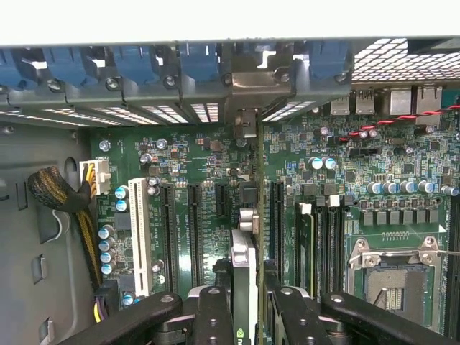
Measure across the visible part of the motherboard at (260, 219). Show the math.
Physical span ≈ 27.6 cm
Opposite edges: (97, 218), (450, 222)
Apparent span = √((450 − 97)² + (222 − 218)²) = 353 px
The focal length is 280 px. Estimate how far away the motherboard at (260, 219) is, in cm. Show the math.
Depth = focal length × physical span ÷ apparent span = 280 × 27.6 ÷ 353 = 21.9 cm
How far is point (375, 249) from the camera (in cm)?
22.2
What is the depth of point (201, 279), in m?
0.22
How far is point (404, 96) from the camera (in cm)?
18.5
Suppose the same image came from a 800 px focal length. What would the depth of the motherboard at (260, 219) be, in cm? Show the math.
Depth = focal length × physical span ÷ apparent span = 800 × 27.6 ÷ 353 = 62.5 cm
